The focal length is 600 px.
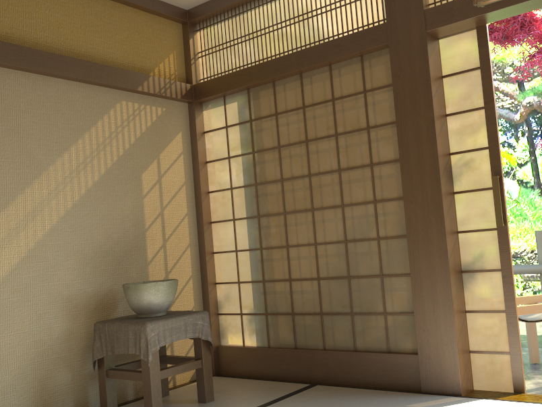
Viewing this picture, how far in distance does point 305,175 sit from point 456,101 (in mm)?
1183

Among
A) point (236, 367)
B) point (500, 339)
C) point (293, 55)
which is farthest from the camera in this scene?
point (236, 367)

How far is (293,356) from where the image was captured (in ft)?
14.3

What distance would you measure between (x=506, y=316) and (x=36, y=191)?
3019mm

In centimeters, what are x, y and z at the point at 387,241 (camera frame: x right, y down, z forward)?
(78, 25, 394)

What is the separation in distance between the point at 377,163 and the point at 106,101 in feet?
6.50

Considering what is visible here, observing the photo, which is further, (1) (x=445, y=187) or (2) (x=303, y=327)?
(2) (x=303, y=327)

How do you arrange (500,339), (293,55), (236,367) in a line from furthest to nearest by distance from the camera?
(236,367) → (293,55) → (500,339)

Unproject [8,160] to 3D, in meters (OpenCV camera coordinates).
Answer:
(-1.61, -0.26, 3.73)

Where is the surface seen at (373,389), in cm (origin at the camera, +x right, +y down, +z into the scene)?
(67, 121, 387)

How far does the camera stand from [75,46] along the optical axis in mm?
4196

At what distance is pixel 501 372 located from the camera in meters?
3.57

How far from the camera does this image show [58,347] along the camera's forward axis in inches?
151

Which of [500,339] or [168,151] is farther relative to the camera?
[168,151]

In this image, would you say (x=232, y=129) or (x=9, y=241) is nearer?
(x=9, y=241)

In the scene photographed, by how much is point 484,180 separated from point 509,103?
6176 mm

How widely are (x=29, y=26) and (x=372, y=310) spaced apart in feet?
9.57

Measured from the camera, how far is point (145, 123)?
4.62m

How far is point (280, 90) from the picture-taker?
4.51 meters

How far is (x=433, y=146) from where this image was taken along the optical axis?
3645 mm

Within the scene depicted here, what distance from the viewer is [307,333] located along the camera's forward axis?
434 centimetres

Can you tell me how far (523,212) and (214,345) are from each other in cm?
612

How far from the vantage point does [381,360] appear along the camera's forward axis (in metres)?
3.90
